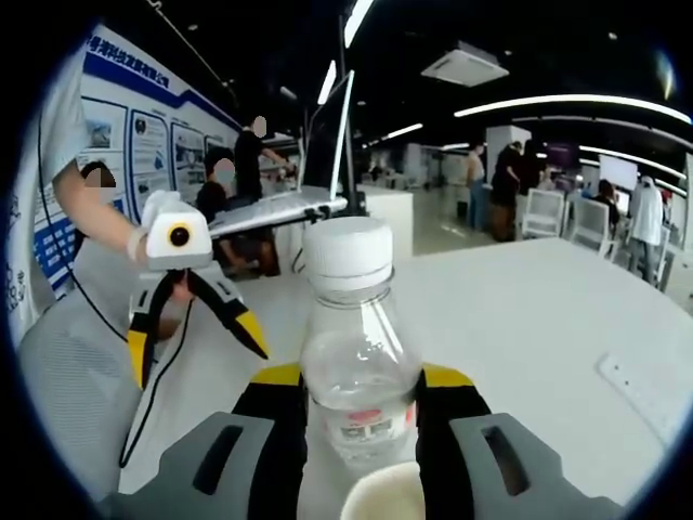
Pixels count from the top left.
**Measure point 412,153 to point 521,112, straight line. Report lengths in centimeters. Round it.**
259

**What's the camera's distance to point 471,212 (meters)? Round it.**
3.25

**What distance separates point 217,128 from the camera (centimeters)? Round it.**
293

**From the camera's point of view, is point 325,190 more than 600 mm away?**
no

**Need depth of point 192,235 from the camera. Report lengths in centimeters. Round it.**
18

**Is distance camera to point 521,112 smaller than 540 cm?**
yes

